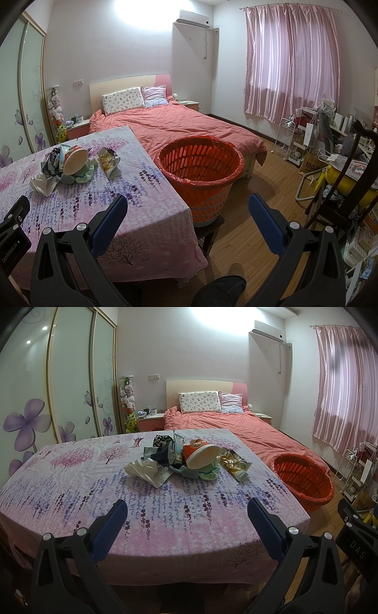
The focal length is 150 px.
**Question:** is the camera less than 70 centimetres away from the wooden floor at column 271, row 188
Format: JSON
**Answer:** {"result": false}

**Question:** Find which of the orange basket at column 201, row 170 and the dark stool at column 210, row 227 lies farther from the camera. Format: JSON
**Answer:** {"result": "orange basket"}

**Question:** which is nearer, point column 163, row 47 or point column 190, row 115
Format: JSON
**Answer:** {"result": "point column 190, row 115"}

